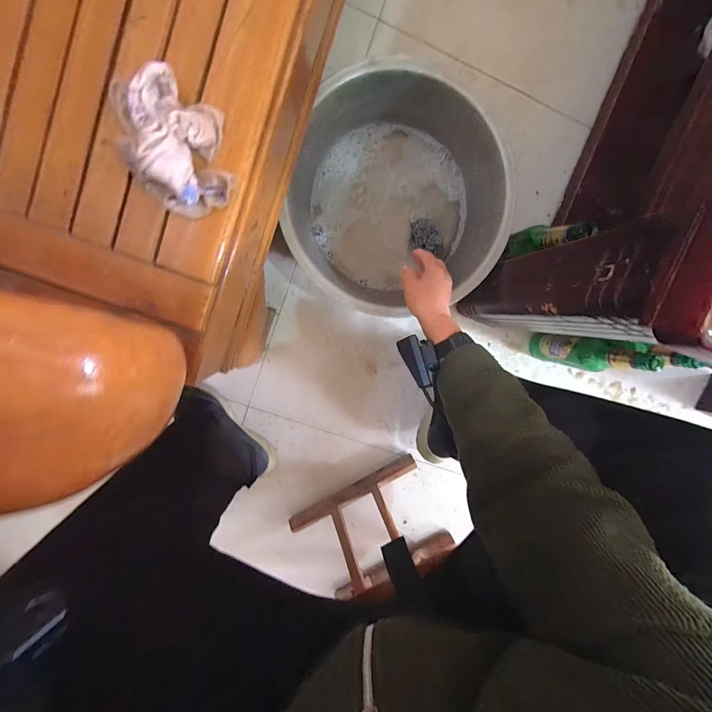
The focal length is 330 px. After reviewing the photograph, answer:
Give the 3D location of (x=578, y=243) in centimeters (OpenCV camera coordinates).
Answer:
(27.7, -14.0, 40.8)

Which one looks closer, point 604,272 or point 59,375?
point 59,375

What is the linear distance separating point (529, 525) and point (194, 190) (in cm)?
43.7

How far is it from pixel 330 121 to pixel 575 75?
530 millimetres

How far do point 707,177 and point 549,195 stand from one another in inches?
20.06

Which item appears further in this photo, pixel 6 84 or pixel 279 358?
pixel 279 358

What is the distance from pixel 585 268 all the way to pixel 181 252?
0.446 meters

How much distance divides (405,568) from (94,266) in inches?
18.47

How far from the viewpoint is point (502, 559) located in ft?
0.994

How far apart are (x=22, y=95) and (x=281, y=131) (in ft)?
0.799

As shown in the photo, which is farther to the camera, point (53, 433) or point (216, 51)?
point (216, 51)

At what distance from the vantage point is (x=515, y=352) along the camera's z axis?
0.765 m

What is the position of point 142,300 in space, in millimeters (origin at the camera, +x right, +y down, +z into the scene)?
(-220, -57, 338)

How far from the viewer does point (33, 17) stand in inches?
12.22

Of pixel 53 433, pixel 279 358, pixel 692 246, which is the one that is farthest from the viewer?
pixel 279 358

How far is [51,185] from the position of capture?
321mm

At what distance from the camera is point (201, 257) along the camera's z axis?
0.342 meters

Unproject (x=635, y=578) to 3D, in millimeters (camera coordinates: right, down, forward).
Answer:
(198, 158, 229)

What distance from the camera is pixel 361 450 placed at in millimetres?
766

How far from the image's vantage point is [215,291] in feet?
1.173

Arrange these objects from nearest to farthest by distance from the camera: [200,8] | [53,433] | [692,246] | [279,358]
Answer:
[53,433], [692,246], [200,8], [279,358]

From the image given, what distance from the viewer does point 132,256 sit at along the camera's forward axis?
1.094ft

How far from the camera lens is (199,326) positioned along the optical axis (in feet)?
1.173
